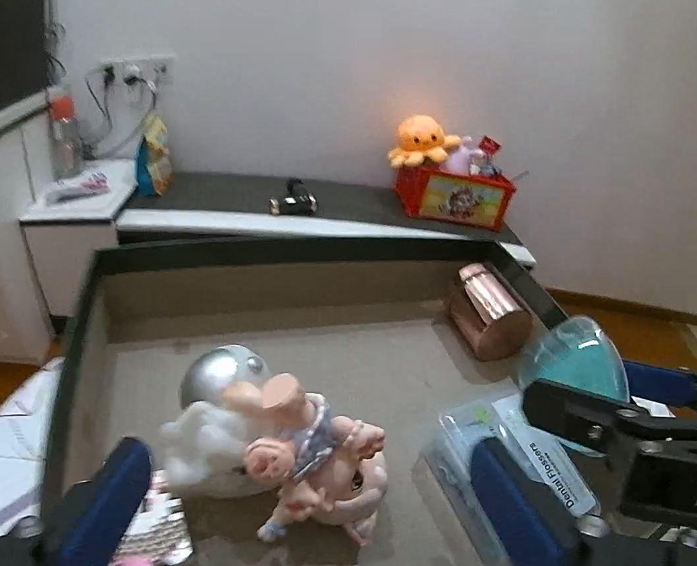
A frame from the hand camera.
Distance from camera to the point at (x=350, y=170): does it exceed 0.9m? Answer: Yes
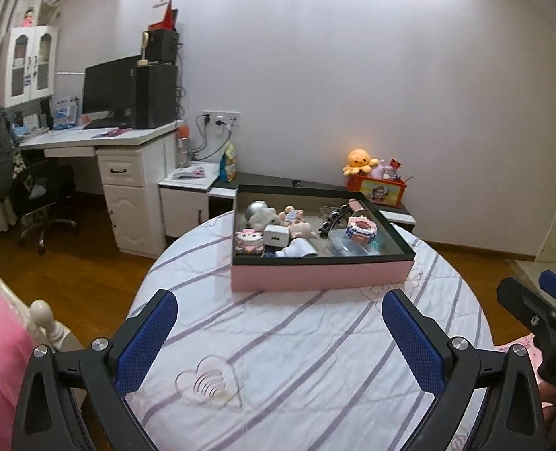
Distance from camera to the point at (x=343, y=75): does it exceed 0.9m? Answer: Yes
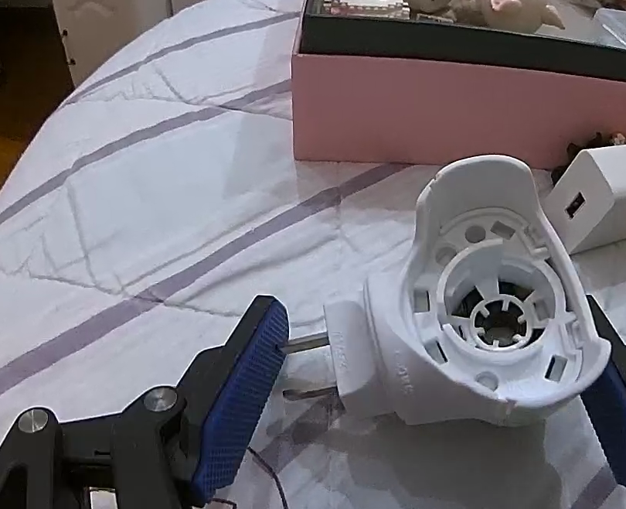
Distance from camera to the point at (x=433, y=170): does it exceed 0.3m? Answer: No
